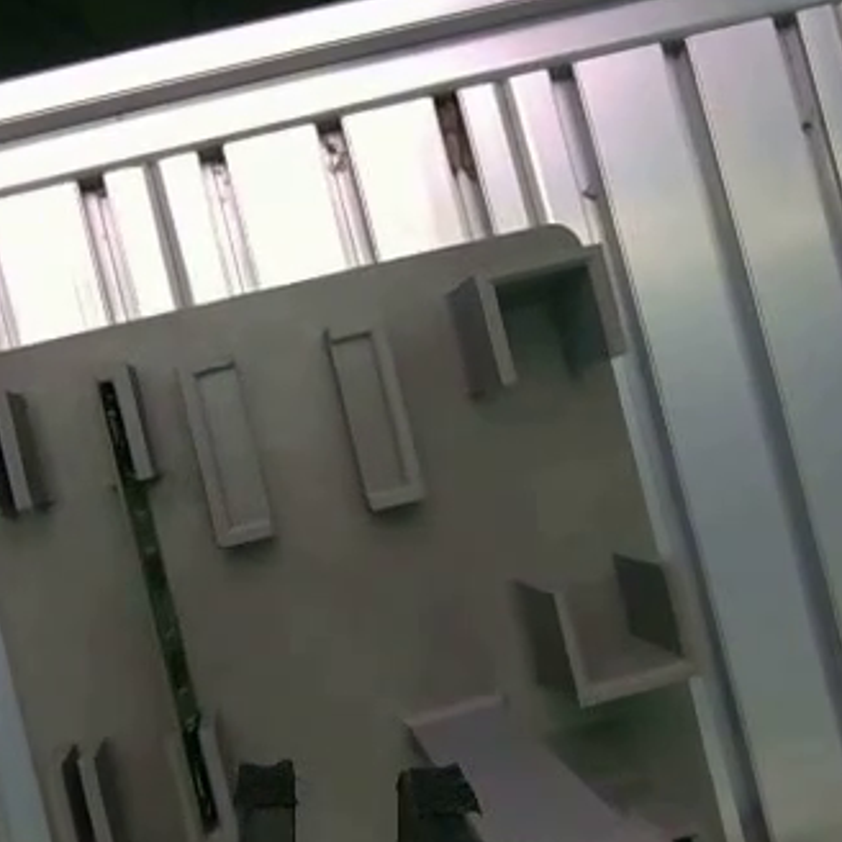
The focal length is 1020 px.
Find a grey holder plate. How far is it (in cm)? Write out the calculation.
Location: (388, 453)
Edge pixels: (22, 693), (654, 546)
Apparent span = √((654 − 22)² + (693 − 546)²) = 649 px
True span ≈ 20.5 cm
Depth = focal length × true span / apparent span = 1020 × 20.5 / 649 = 32.2 cm
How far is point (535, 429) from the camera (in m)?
0.324
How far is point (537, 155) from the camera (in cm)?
33.4
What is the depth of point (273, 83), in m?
0.335
